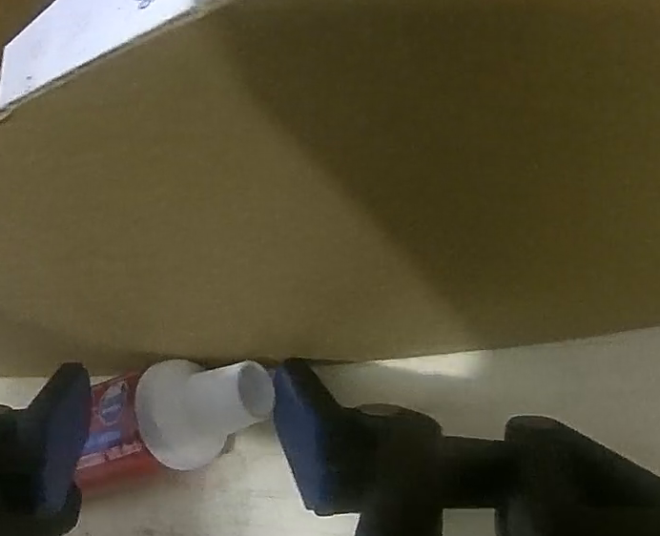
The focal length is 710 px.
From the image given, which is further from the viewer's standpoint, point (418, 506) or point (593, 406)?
point (593, 406)

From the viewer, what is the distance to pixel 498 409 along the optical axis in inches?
5.95

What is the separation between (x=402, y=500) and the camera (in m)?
0.077

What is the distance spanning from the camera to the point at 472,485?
8.9 centimetres

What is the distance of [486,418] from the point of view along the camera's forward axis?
15.2 centimetres

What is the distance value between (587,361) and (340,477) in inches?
2.83

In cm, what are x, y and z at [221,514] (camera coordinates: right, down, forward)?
(-2.6, 6.5, 18.0)

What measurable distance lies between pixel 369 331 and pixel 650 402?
0.061 metres

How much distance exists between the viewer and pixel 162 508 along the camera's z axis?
7.52 inches

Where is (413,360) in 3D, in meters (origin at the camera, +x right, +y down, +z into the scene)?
(0.020, 0.021, 0.166)

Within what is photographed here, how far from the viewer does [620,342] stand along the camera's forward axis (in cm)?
14.1

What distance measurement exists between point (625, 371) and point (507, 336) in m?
0.027

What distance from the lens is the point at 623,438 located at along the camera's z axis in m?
0.134

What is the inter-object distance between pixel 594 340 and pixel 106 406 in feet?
0.410

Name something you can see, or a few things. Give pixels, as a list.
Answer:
- white carton (123, 7)
- box (381, 169)

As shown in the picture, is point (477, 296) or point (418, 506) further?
point (477, 296)

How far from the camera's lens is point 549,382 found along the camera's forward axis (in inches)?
5.79
